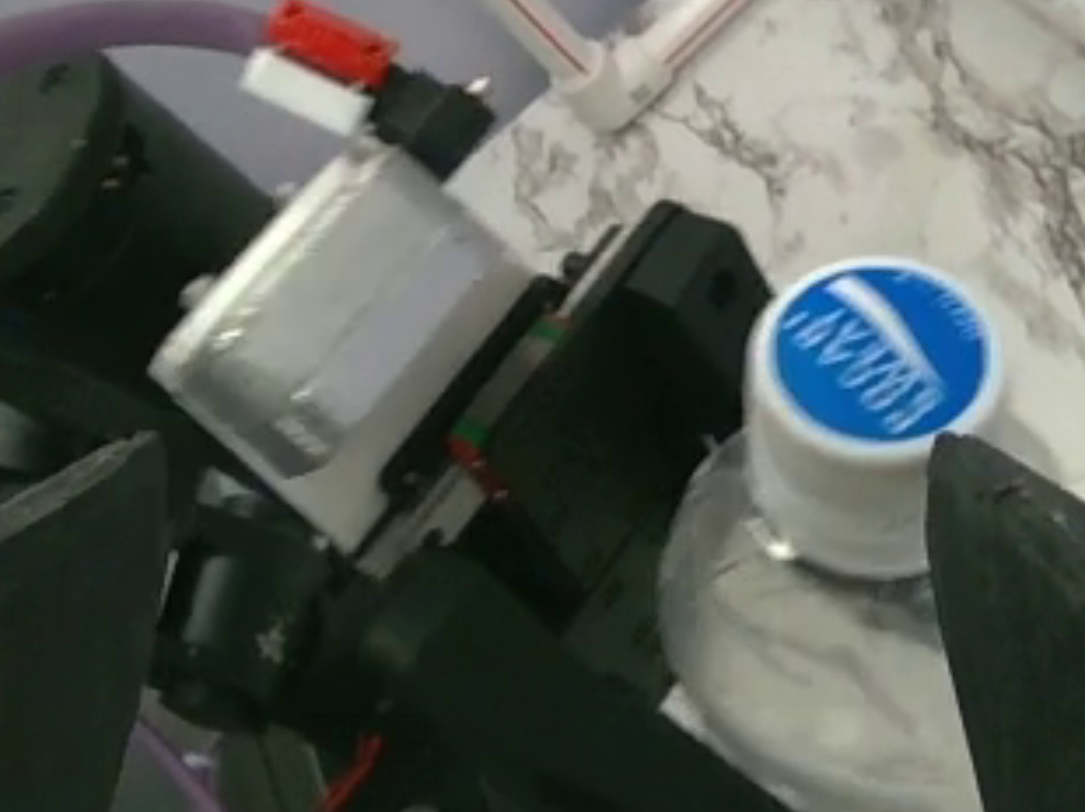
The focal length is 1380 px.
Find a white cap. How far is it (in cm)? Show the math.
Location: (876, 358)
Edge pixels: (796, 547), (919, 265)
Size in the image = √((919 − 796)² + (547 − 265)²) = 308 px
Actual size ≈ 3.8 cm
Distance from the camera = focal length × actual size ÷ size in the image = 1380 × 3.8 ÷ 308 = 17.0 cm
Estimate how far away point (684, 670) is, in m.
0.208
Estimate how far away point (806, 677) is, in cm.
19.0
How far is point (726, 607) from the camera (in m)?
0.196
